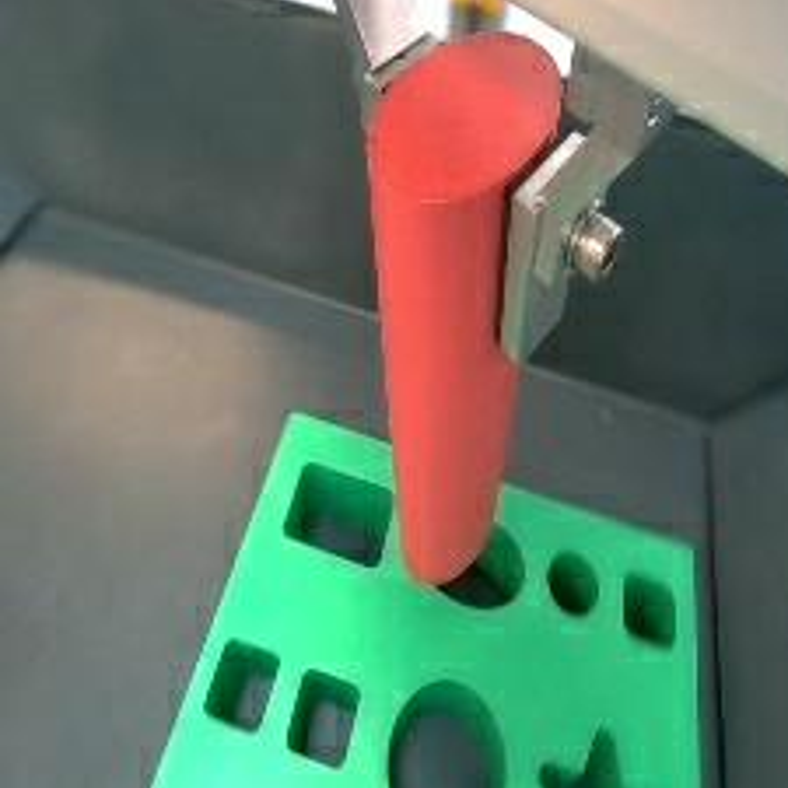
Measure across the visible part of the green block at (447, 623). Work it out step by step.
Real size ≈ 24.0 cm
Edges: (215, 623), (695, 623)
Apparent size = 695 - 215 = 480 px
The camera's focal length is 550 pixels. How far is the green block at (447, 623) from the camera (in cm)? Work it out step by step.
Distance = focal length · real size / apparent size = 550 · 24.0 / 480 = 27.5 cm
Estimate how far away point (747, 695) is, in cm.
29.8
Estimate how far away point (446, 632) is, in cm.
26.8
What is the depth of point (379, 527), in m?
0.330
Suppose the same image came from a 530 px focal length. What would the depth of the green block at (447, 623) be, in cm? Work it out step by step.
Distance = focal length · real size / apparent size = 530 · 24.0 / 480 = 26.5 cm
